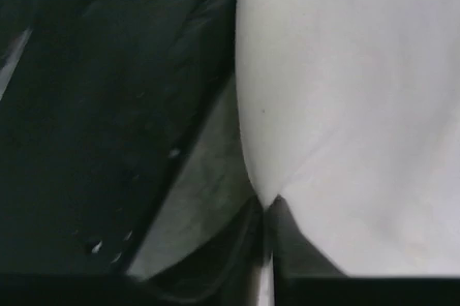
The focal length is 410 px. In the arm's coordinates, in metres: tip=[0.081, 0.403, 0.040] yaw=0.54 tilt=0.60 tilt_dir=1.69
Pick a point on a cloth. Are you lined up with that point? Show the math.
Cloth: pixel (421, 47)
Spot straight below the gripper: (252, 179)
Gap right in the image ≈ 0.075 m
Gap up in the image ≈ 0.053 m
Image right, in the arm's axes = (cos(yaw), sin(yaw)) = (cos(0.54), sin(0.54)) = (0.858, 0.514)
Image up, in the arm's axes = (-sin(yaw), cos(yaw)) = (-0.514, 0.858)
Move = gap right × image right + gap up × image up = 0.075 × (0.858, 0.514) + 0.053 × (-0.514, 0.858) = (0.037, 0.084) m
Target = tip + move = (0.081, 0.403) + (0.037, 0.084) = (0.118, 0.487) m
Distance to move = √(0.037² + 0.084²) = 0.092 m
Lined up (within 0.02 m)? 0.092 ≥ 0.02, so no
